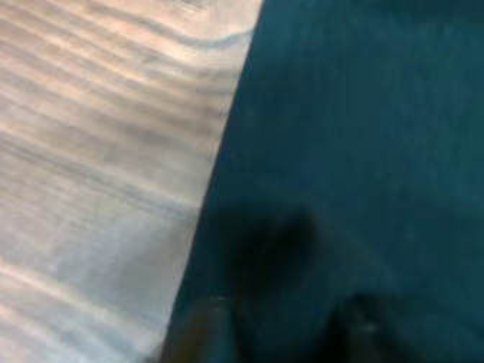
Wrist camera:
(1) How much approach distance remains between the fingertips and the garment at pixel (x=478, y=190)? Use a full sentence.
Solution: The approach depth from the fingertips to the garment at pixel (x=478, y=190) is about 74 mm.
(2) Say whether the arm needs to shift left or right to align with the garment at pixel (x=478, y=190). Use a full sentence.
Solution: Aligning the TCP with the garment at pixel (x=478, y=190) requires a shift to the right.
